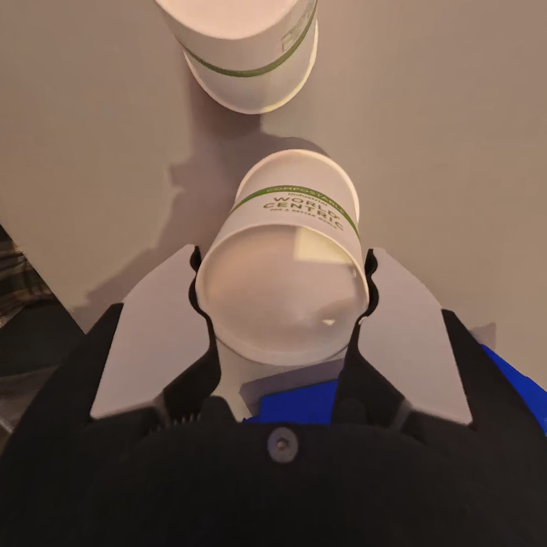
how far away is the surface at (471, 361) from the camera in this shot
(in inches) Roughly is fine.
Roughly 3 in from the viewpoint.

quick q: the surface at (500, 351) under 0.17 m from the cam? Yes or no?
no

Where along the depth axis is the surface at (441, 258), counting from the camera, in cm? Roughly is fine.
Approximately 24 cm.

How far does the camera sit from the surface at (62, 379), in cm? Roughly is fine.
It's about 7 cm away.

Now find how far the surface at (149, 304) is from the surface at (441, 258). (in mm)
About 252 mm.

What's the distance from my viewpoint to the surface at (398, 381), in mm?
I'd say 64 mm.

